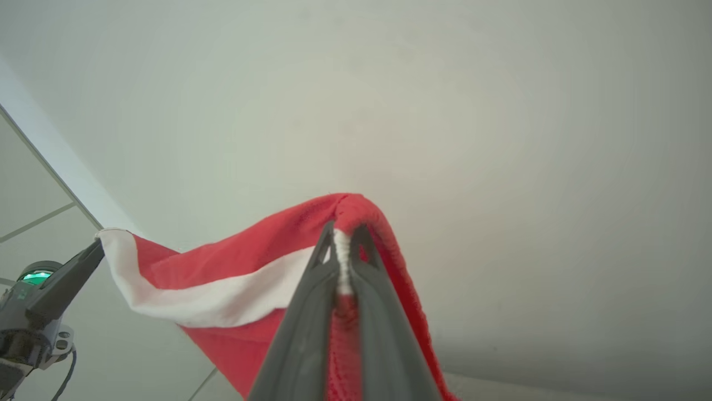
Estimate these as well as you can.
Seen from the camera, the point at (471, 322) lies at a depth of 17.1 inches.
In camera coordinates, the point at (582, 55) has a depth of 9.1 inches.
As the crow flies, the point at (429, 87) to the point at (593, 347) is 15.8 inches.
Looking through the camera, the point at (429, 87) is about 12.2 inches away.
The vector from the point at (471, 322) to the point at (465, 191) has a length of 8.9 inches.
